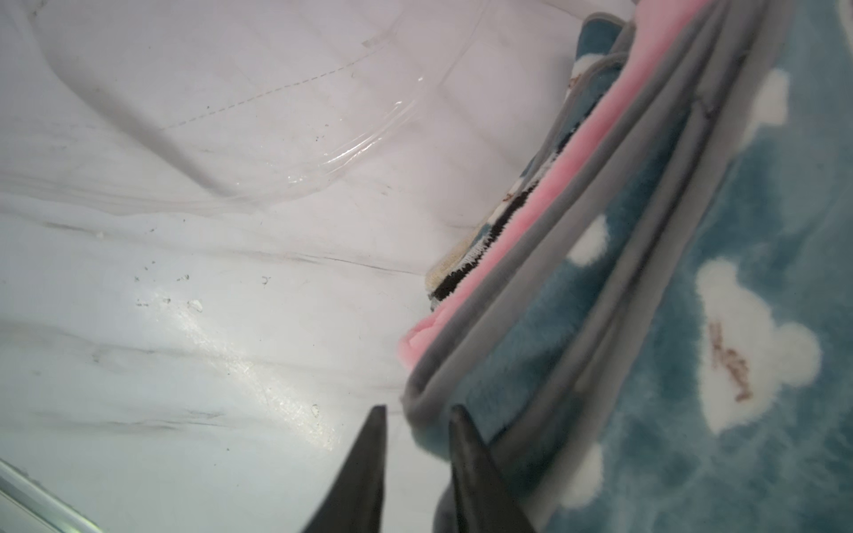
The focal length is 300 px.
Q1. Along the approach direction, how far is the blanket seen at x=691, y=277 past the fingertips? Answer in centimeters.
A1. 2.8cm.

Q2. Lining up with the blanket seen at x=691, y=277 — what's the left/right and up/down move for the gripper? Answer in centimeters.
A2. Right 9.5cm; up 3.5cm.

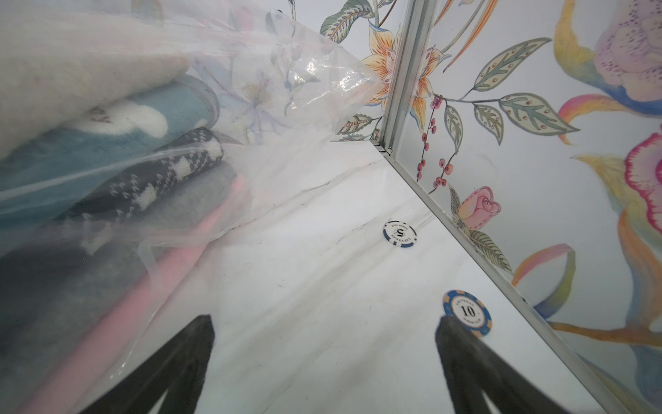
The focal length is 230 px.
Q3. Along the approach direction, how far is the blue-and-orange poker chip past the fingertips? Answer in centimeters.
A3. 8.4cm.

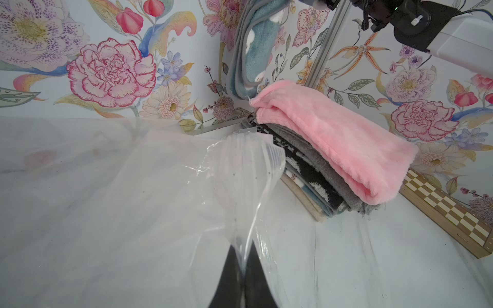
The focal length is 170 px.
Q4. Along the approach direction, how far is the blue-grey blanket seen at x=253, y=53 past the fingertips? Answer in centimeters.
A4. 31.9cm.

